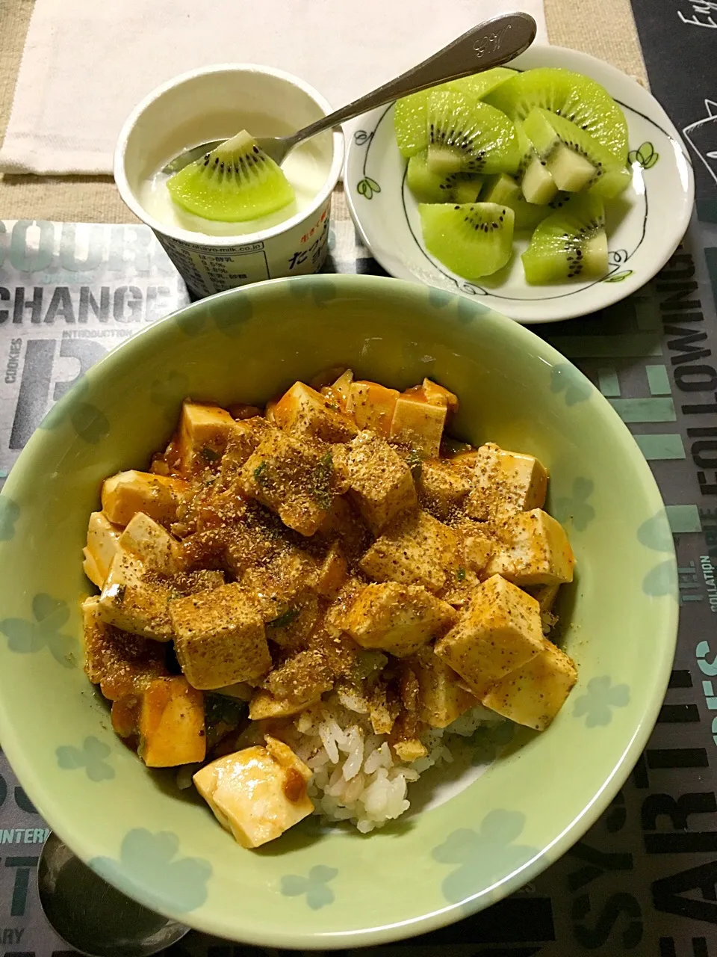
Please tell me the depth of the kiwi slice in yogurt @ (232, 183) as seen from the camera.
~31.0 centimetres.
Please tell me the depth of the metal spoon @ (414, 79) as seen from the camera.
~31.6 centimetres.
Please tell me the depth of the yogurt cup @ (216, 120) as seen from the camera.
~32.6 centimetres.
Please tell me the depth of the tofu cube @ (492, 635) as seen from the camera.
~23.9 centimetres.
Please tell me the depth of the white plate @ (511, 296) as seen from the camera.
~34.5 centimetres.
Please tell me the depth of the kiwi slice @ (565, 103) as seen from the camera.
~36.6 centimetres.
